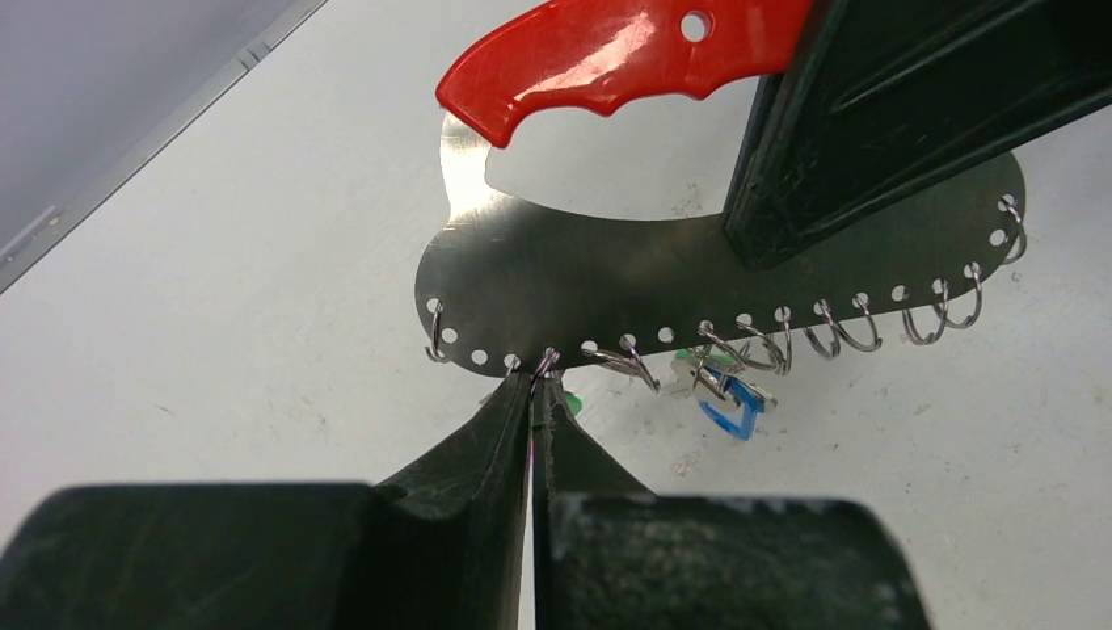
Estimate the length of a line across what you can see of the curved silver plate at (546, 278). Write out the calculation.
True size ≈ 13.7 cm
Edge pixels: (430, 243), (970, 279)
Apparent size = sqrt((970 - 430)^2 + (279 - 243)^2) = 541 px
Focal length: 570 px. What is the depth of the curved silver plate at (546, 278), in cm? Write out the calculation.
Distance = focal length * true size / apparent size = 570 * 13.7 / 541 = 14.4 cm
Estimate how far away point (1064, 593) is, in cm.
31.8
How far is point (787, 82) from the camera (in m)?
0.120
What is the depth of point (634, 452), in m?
0.372
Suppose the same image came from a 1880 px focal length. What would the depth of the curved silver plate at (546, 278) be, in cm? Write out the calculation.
Distance = focal length * true size / apparent size = 1880 * 13.7 / 541 = 47.6 cm
